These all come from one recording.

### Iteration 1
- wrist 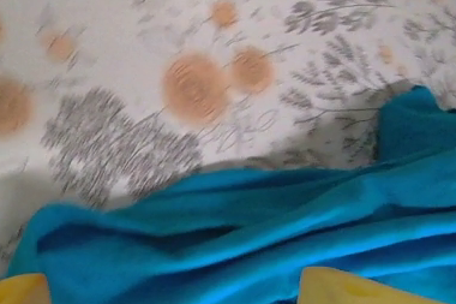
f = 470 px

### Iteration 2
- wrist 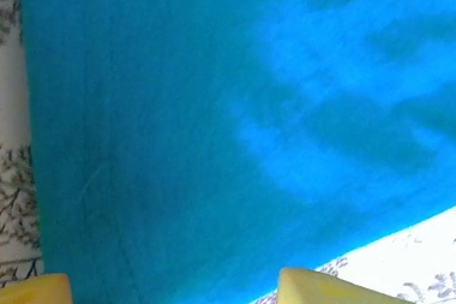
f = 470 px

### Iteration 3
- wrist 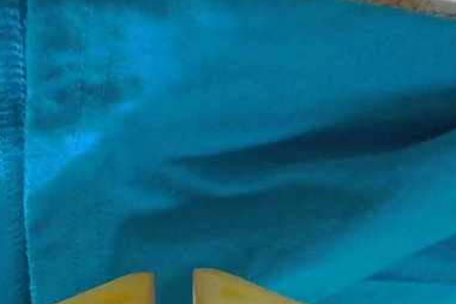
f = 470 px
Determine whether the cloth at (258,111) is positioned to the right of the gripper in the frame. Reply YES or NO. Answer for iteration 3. YES
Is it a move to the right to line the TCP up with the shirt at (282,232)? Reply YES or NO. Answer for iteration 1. YES
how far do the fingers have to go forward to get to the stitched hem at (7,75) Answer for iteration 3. Roughly 43 millimeters ahead of the tips.
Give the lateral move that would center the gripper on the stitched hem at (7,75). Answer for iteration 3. 42 millimeters left, more or less.
